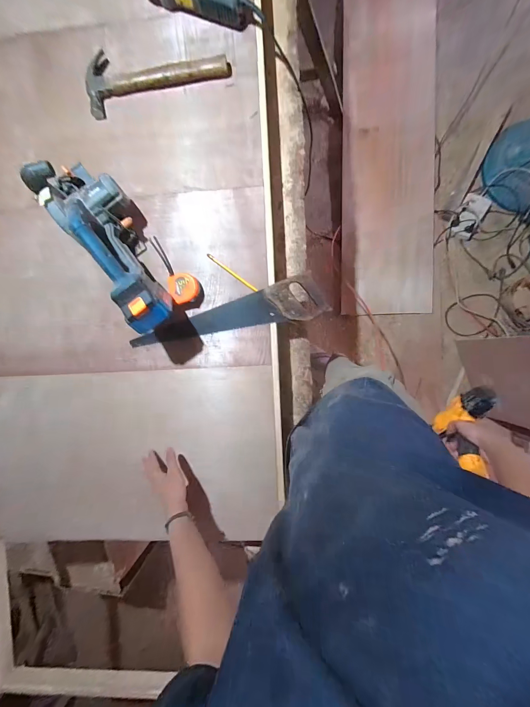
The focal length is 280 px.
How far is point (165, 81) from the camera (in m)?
0.639
